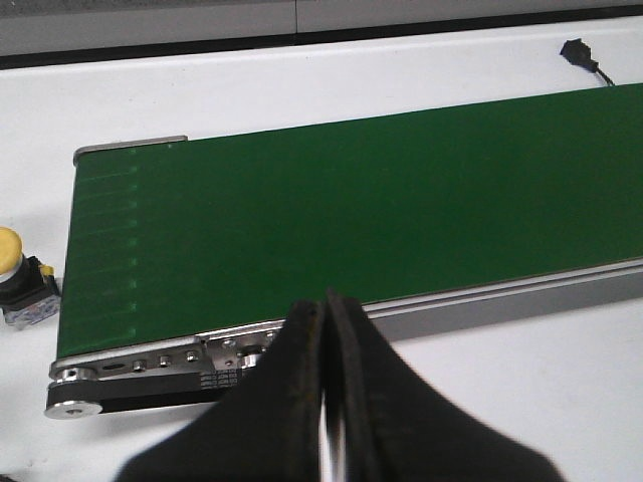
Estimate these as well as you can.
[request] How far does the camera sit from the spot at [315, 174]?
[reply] 34.7 cm.
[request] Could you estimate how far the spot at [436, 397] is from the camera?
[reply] 6.7 cm.
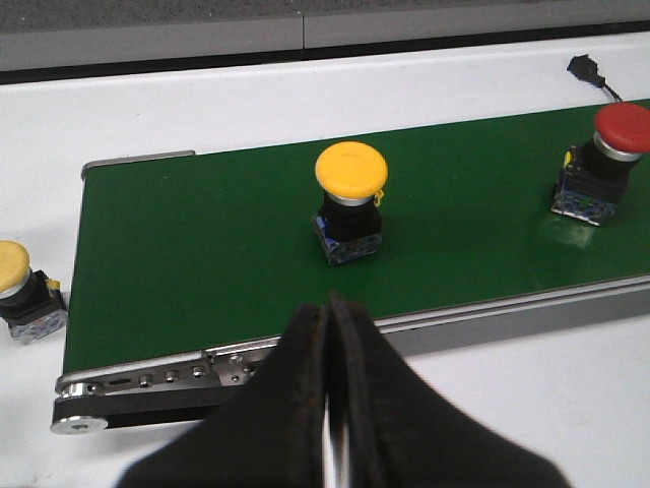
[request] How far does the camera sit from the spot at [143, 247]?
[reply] 31.9 cm.
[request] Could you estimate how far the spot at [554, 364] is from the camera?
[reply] 35.4 cm.
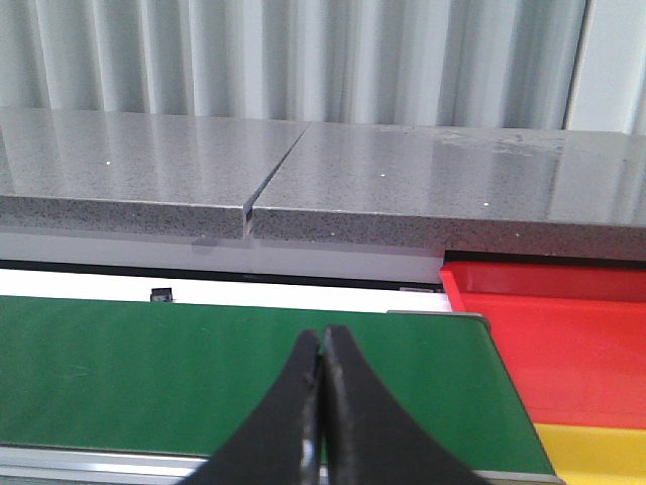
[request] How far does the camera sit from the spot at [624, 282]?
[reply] 54.1 cm.
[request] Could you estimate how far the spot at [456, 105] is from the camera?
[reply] 110.0 cm.
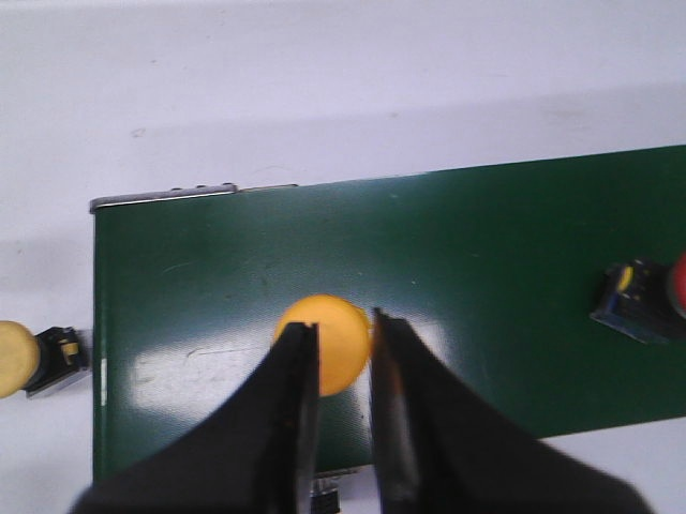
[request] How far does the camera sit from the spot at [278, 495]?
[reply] 7.0 cm.
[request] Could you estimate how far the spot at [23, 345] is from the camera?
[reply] 26.1 cm.
